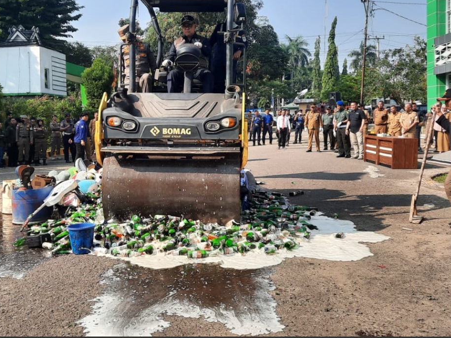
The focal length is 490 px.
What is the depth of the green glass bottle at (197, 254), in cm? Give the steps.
Edge pixels: (187, 254), (207, 254)
Actual span ≈ 22.5 cm
Apparent span = 207 - 187 = 20 px
Depth = focal length × actual span / apparent span = 490 × 22.5 / 20 = 551.2 cm
